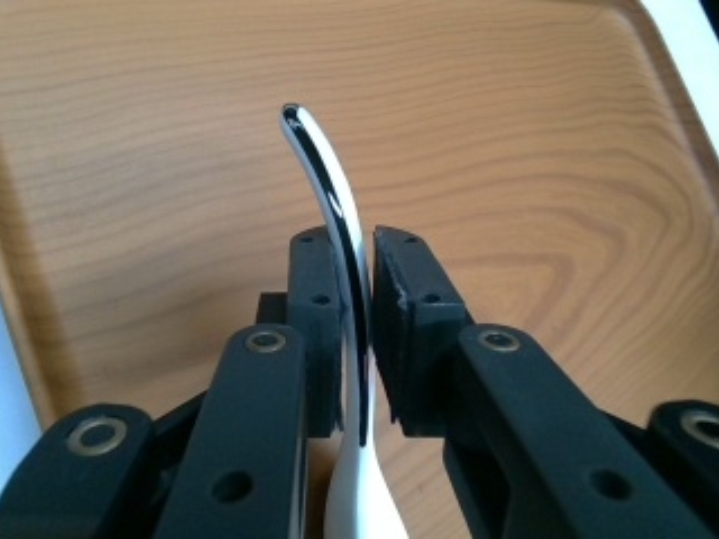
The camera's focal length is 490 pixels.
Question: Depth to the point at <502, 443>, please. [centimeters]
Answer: 6.2

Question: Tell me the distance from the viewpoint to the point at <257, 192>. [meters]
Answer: 0.140

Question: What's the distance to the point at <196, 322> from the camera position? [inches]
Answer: 4.7

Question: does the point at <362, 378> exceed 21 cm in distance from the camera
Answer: No

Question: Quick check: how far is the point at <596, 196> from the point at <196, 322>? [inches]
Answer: 8.1

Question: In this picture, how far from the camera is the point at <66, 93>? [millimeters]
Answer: 116

